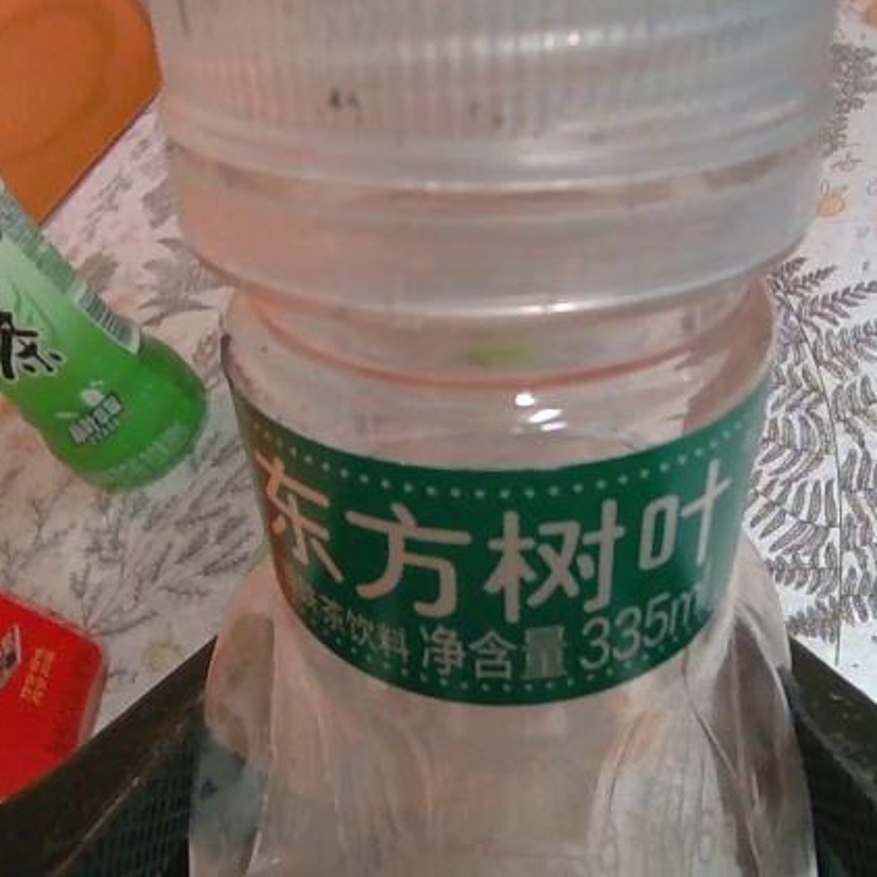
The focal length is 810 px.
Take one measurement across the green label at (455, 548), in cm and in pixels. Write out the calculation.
True size ≈ 4.7 cm
Endpoints: (274, 552), (735, 543)
Apparent size = √((735 − 274)² + (552 − 543)²) = 461 px
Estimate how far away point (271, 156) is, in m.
0.070
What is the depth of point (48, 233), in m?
0.584
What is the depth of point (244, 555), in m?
0.307
